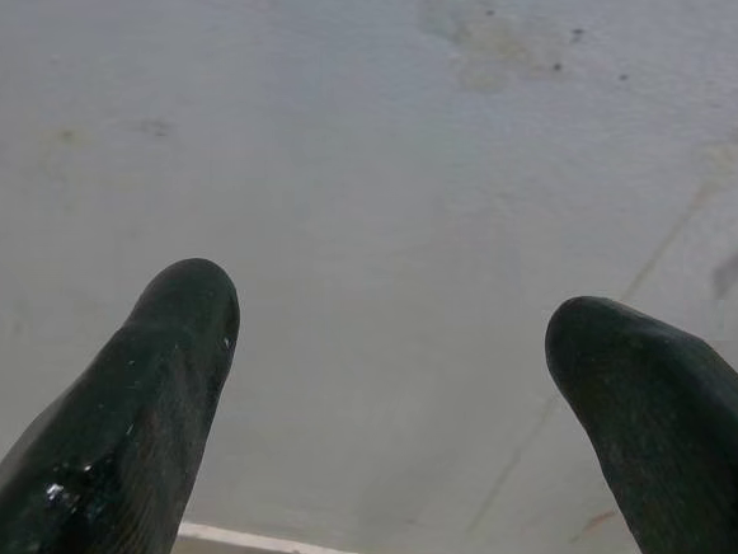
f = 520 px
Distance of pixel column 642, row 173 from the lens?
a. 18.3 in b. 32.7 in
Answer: a.
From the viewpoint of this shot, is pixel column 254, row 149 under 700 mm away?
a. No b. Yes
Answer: b.
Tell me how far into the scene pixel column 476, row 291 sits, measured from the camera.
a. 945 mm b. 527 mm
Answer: b.
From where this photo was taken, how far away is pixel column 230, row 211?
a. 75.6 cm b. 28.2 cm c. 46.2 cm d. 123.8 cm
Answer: c.
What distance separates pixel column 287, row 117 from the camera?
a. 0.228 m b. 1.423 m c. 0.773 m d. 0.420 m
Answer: d.
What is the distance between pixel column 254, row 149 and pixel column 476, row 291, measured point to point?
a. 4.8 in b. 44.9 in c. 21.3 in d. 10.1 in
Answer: d.
